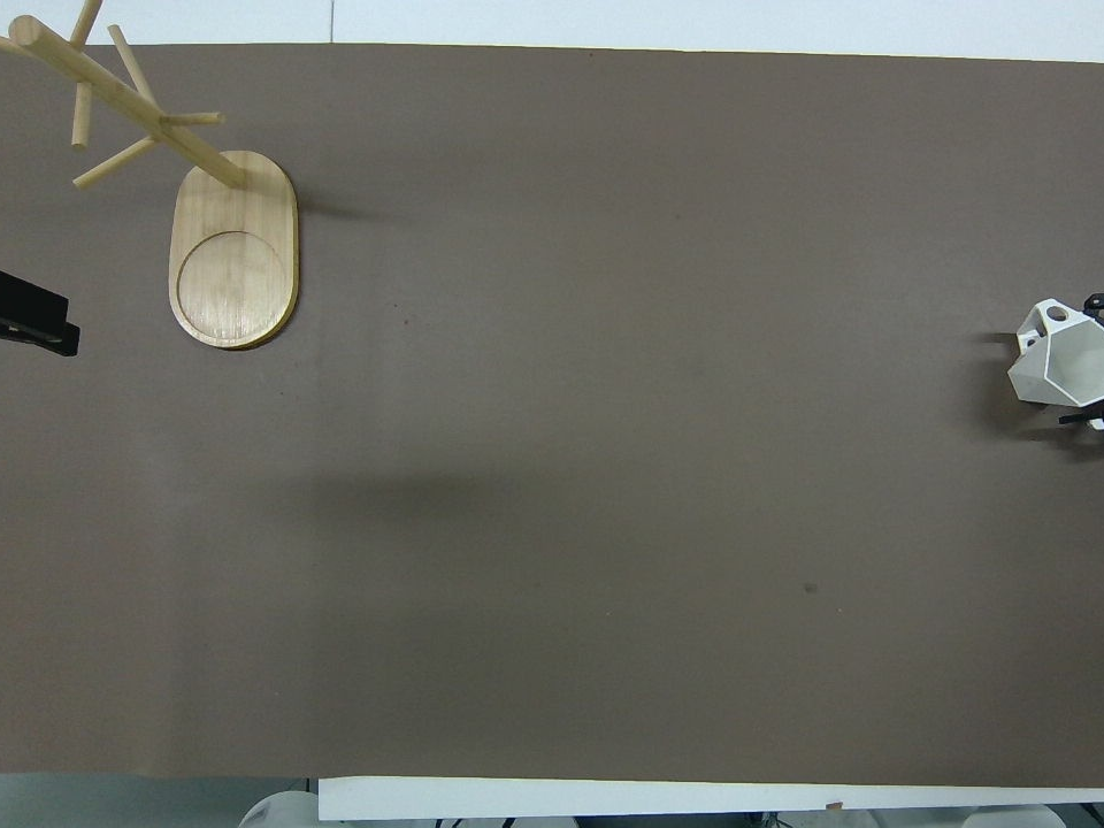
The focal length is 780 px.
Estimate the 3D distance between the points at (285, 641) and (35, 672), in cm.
26.3
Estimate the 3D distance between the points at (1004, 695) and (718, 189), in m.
0.628
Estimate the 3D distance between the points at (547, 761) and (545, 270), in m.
0.525
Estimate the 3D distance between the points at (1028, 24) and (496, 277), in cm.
66.8
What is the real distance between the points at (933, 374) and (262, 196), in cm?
75.6
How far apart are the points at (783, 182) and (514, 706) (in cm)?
63.9
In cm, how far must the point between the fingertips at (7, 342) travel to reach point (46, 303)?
8.9
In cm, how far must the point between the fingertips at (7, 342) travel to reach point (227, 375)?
30.9
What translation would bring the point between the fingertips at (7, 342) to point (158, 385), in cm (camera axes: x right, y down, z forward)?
-9.8, 1.9, 30.8
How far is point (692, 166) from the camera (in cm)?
87.6
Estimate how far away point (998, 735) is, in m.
0.822
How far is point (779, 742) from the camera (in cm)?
82.3
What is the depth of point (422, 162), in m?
0.877
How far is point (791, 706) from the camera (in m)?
0.828
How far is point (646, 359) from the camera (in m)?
0.859
